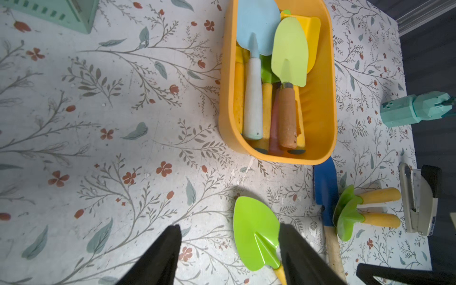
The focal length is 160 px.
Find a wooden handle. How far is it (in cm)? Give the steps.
Location: (287, 105)
Endpoints: (287, 87), (287, 148)
Size in pixels = 148 − 87 = 61 px
Real size ≈ 8.0 cm
Distance = focal length × real size ÷ size in pixels = 160 × 8.0 ÷ 61 = 21.0 cm
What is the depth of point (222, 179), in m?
0.212
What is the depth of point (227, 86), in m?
0.166
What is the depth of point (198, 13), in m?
0.227
